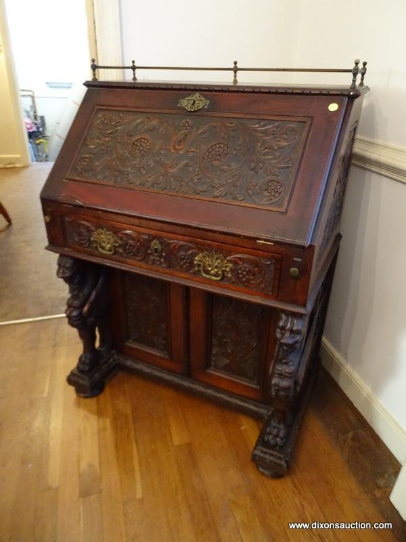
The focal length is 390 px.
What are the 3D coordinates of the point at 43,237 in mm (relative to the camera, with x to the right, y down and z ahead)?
(-1267, -266, 3104)

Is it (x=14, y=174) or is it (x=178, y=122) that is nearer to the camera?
(x=178, y=122)

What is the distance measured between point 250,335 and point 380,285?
1.67 ft

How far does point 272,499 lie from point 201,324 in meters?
0.64

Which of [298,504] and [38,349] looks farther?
[38,349]

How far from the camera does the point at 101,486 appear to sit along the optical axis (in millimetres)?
1341

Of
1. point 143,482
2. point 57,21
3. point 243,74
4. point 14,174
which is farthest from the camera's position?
point 57,21

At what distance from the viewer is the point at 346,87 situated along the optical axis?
1143 millimetres

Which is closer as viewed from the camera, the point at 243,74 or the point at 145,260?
the point at 145,260

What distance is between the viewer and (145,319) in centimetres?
166

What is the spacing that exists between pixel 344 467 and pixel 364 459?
3.5 inches

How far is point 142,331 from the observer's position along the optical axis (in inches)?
67.0

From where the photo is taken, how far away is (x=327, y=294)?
163 centimetres

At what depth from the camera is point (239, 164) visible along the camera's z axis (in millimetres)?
1133

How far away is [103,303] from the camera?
64.4 inches

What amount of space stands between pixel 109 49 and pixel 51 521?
1.80m

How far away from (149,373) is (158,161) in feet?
3.11

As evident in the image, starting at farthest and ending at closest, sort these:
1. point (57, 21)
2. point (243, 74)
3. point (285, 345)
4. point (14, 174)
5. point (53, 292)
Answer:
1. point (57, 21)
2. point (14, 174)
3. point (53, 292)
4. point (243, 74)
5. point (285, 345)

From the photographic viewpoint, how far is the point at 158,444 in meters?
1.49

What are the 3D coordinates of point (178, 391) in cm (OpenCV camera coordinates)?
(-11, 54, 173)

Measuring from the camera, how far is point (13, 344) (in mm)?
2043

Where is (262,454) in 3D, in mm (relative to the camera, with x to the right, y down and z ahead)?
(207, 641, 1366)

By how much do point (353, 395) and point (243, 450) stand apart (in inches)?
21.2
